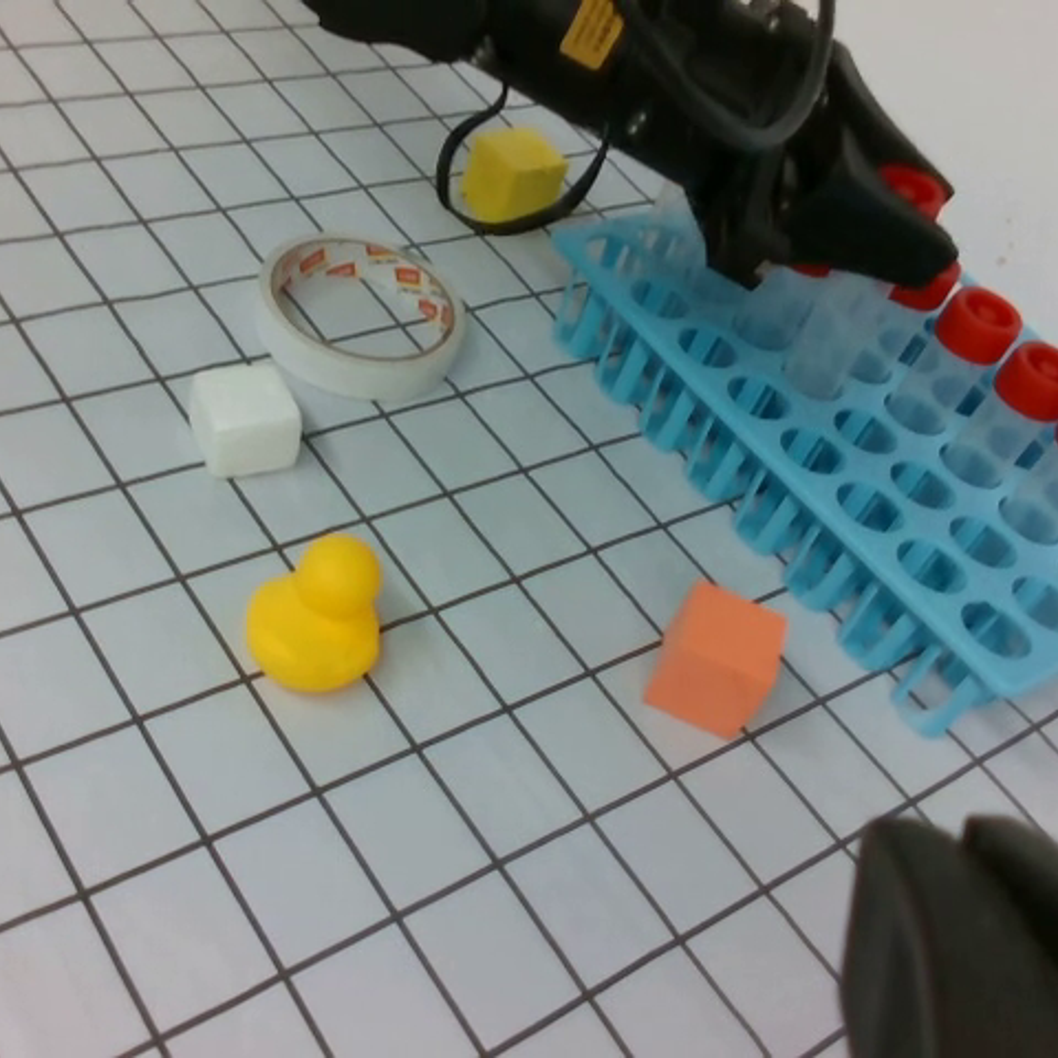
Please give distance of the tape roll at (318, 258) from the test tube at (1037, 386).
30.8 centimetres
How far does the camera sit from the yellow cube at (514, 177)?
65.8 centimetres
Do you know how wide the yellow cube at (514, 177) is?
5.0 centimetres
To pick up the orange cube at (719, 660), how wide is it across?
3.9 centimetres
